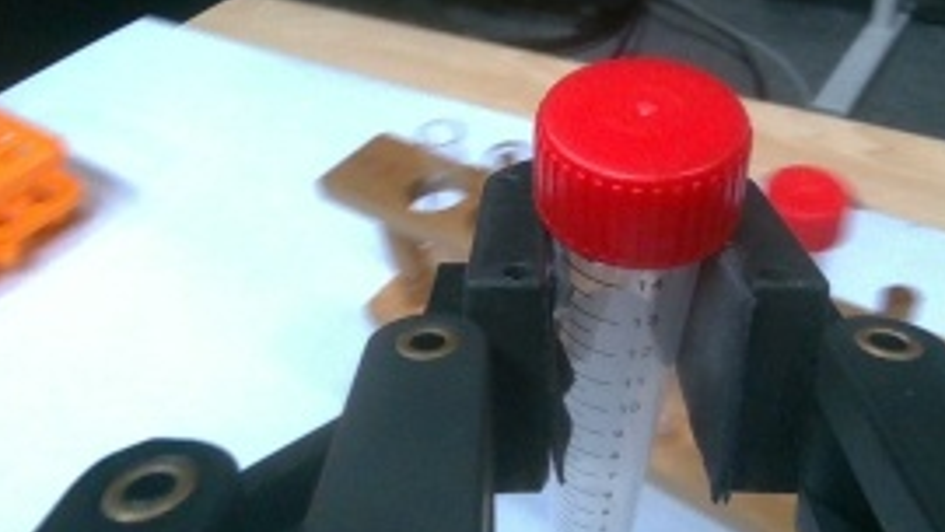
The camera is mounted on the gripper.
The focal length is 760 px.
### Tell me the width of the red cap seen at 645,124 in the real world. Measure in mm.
17 mm

